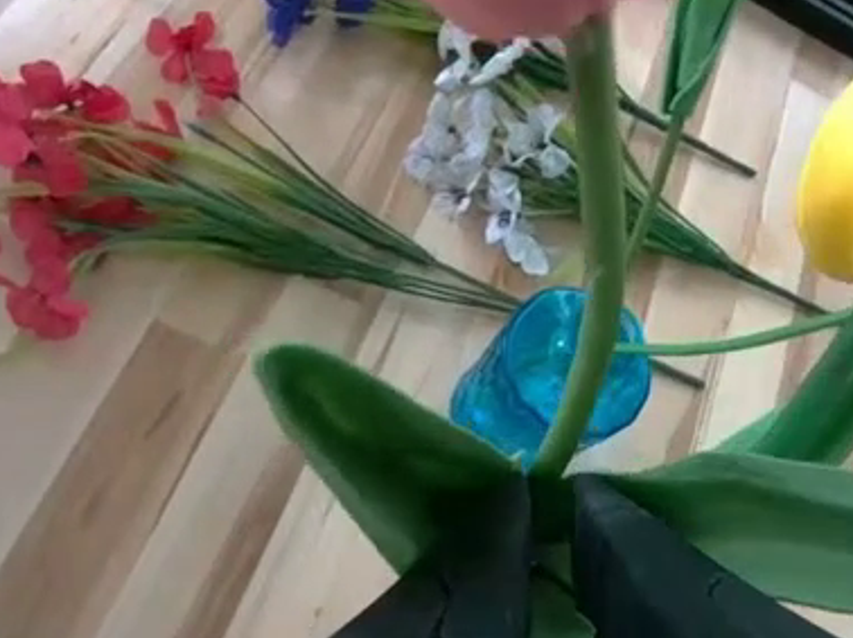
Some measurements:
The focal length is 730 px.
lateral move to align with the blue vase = 0.2 cm to the left
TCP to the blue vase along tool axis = 17.0 cm
